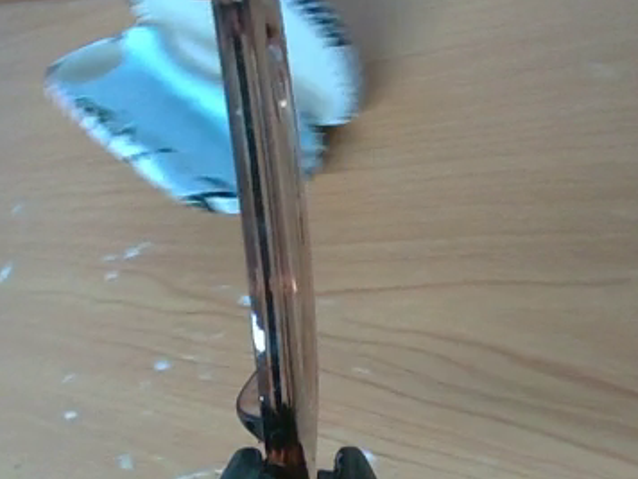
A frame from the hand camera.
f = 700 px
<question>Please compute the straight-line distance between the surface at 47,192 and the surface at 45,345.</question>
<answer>~87 millimeters</answer>
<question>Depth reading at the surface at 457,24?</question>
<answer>~251 millimeters</answer>
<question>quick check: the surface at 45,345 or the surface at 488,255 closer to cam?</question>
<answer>the surface at 488,255</answer>
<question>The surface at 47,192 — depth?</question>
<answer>~389 millimeters</answer>
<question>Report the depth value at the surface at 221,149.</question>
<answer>~273 millimeters</answer>
